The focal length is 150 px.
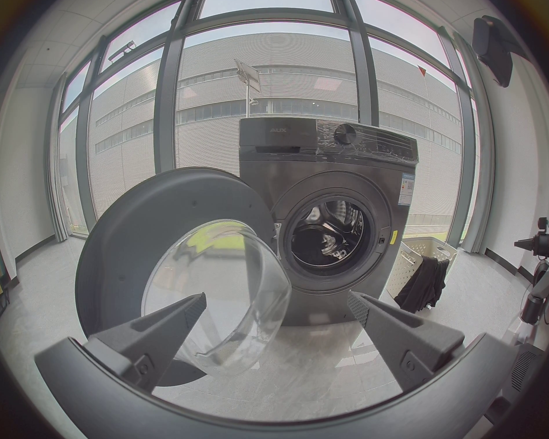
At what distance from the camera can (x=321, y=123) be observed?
0.365 m

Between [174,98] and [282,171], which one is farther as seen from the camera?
[174,98]

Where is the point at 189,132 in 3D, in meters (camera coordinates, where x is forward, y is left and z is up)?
(0.943, 0.633, 0.649)

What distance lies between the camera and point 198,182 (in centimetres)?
19.2

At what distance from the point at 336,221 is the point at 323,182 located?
40.9 cm

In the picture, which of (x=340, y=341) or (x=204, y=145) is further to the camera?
(x=204, y=145)

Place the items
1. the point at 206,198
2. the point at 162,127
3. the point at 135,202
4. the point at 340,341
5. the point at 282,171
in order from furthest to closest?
the point at 162,127 > the point at 340,341 > the point at 282,171 > the point at 206,198 > the point at 135,202

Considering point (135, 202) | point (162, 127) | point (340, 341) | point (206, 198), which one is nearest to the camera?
point (135, 202)

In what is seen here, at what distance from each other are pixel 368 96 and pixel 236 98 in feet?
2.985

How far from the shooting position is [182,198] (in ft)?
0.573

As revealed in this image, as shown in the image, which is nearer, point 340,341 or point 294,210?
point 294,210

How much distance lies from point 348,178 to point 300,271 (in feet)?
1.145

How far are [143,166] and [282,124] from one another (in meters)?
1.273

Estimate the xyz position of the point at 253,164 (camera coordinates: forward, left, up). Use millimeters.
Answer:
(401, 57, 153)

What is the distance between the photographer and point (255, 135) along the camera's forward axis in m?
0.369

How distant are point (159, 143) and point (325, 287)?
4.330 feet

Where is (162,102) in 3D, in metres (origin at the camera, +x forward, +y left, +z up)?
(0.755, 0.805, 0.845)

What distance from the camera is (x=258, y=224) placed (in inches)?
13.48

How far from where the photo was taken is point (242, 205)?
11.15 inches

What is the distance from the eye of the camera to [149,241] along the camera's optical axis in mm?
142

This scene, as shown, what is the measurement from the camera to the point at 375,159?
0.377 meters

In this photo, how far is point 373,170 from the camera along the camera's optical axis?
39.2cm

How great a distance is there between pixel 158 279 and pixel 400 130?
1.558m
